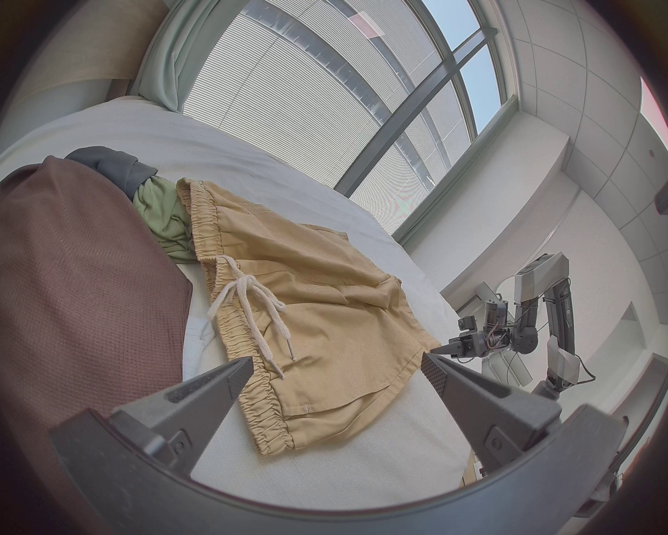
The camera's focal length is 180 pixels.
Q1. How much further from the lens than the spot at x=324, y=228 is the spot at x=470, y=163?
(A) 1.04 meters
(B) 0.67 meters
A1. (A)

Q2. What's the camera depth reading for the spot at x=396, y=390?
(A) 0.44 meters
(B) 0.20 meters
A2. (B)

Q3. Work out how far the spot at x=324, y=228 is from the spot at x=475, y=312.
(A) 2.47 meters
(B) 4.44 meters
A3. (A)

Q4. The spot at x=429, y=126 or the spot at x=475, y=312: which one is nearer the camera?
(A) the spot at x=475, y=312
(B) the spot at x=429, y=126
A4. (B)

